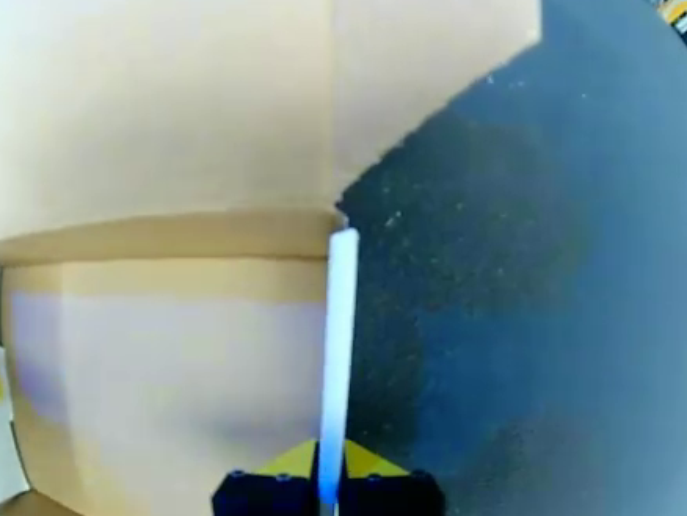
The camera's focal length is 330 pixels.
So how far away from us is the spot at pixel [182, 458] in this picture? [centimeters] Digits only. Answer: 9.6
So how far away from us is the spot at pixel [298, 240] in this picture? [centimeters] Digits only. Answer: 10.0
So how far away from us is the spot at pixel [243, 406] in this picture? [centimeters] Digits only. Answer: 10.1
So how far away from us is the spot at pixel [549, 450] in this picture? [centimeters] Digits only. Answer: 10.2
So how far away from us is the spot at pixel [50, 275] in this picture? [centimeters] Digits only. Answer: 10.8
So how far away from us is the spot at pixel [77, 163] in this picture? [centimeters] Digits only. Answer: 11.4
